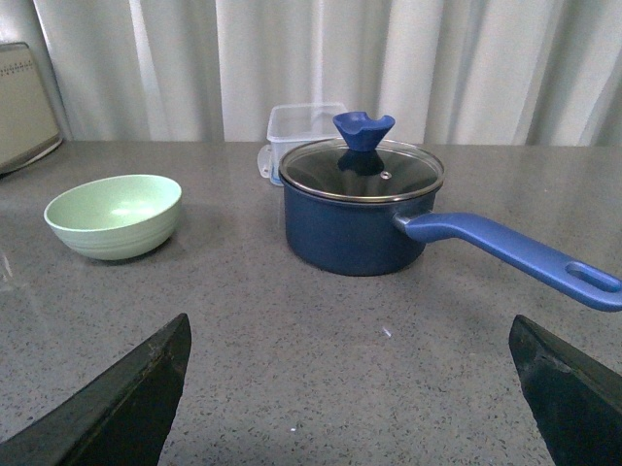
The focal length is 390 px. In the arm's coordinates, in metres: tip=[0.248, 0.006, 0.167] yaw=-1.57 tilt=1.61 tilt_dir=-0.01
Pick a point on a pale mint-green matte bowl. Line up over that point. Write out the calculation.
Pale mint-green matte bowl: at (111, 218)
Spot straight below the gripper: below the picture
Offset right in the picture ≈ -0.252 m
Offset up in the picture ≈ 0.343 m
Picture right, in the arm's axes = (cos(yaw), sin(yaw)) = (cos(-1.57), sin(-1.57)) = (0.001, -1.000)
Picture up, in the arm's axes = (-sin(yaw), cos(yaw)) = (1.000, 0.001)
Move = offset right * picture right + offset up * picture up = -0.252 * (0.001, -1.000) + 0.343 * (1.000, 0.001) = (0.343, 0.252) m
Target = tip + move = (0.248, 0.006) + (0.343, 0.252) = (0.591, 0.258) m
Distance to move = sqrt(0.343^2 + 0.252^2) = 0.426 m
Lined up already (within 0.02 m)? 0.426 >= 0.02, so no
